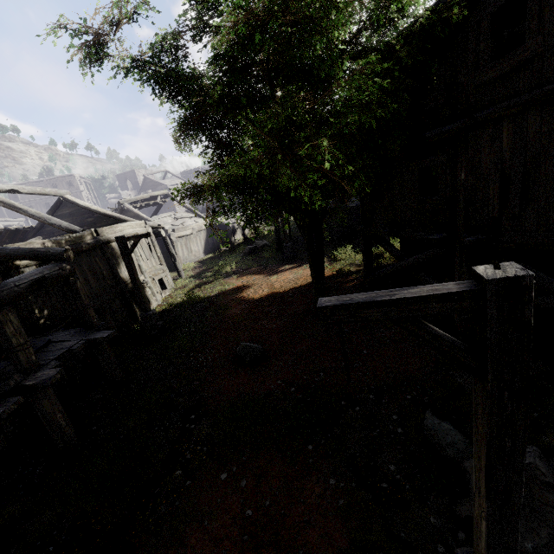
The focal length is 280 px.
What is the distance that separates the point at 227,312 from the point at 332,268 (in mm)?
6800

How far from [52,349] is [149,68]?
856cm

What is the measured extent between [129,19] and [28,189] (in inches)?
522

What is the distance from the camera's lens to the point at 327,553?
4539 mm

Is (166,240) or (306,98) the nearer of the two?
(306,98)

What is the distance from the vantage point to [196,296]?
16609 millimetres

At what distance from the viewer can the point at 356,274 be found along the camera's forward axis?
48.4ft

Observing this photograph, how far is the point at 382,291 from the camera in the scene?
238 centimetres

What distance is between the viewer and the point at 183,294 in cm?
1752

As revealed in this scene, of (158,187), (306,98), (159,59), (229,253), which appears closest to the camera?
(306,98)

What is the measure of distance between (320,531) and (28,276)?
897cm

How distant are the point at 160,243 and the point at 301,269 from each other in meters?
13.3

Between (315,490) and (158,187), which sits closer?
(315,490)

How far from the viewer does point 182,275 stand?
2109 cm

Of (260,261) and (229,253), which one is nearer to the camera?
(260,261)

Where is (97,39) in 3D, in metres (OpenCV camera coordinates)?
(-4.43, -5.86, 6.83)

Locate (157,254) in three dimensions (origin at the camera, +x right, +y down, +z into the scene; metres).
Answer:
(-7.87, -1.45, 18.17)

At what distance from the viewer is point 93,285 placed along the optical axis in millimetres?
12367

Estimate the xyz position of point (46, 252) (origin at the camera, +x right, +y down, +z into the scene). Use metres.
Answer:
(-7.05, -0.75, 8.46)

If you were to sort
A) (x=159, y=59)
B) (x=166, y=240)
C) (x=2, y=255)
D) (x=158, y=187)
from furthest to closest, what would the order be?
(x=158, y=187)
(x=166, y=240)
(x=2, y=255)
(x=159, y=59)

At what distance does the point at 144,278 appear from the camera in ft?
53.3

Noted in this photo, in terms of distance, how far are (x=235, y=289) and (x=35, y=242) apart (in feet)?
30.8

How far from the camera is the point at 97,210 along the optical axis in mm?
17328
